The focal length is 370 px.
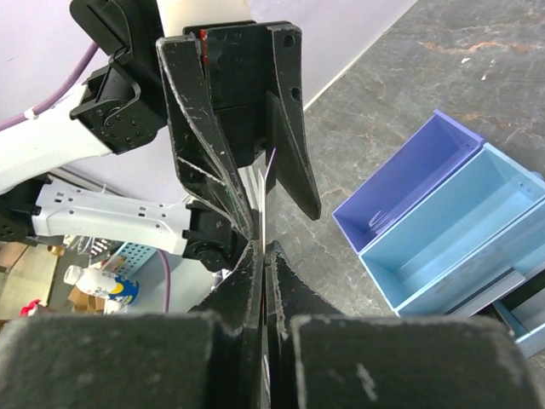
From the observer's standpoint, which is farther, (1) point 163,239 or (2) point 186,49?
(1) point 163,239

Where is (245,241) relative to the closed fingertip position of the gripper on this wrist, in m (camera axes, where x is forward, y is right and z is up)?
(0.433, -0.039, -0.041)

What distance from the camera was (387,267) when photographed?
0.422 metres

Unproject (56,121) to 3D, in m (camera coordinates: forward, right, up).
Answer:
(0.340, -0.201, 0.077)

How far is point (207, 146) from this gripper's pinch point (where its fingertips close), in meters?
0.091

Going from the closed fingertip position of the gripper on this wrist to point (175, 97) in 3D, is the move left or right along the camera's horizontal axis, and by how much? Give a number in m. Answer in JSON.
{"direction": "left", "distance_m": 0.053}

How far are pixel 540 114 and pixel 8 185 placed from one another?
1.937 ft

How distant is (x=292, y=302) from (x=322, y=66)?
2.323ft

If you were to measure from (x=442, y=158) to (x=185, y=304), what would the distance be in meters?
0.535

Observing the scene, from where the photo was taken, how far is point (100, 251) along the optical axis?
0.875 m

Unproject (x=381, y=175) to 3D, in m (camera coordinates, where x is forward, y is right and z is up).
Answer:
(0.432, 0.127, 0.034)

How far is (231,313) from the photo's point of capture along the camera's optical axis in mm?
77

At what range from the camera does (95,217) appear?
470mm

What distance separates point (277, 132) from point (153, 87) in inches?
5.48

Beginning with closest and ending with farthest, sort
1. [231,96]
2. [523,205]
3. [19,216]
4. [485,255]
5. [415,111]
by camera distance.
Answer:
[231,96], [485,255], [523,205], [19,216], [415,111]

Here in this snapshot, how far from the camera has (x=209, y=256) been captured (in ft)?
1.729

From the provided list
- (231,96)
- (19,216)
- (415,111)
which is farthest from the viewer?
(415,111)

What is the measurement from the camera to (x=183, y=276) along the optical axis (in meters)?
0.769

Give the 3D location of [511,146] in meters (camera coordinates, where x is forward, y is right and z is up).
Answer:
(0.405, 0.263, 0.064)

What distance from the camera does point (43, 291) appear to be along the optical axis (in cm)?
404.9

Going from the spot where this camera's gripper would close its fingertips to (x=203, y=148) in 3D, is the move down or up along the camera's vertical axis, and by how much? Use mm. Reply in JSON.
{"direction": "up", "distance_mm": 53}

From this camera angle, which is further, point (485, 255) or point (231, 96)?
point (485, 255)

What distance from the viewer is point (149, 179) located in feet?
2.737

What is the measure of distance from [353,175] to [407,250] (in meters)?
0.169

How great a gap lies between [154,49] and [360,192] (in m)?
0.274

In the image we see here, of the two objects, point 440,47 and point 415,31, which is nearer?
point 440,47

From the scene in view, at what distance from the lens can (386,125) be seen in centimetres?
54.8
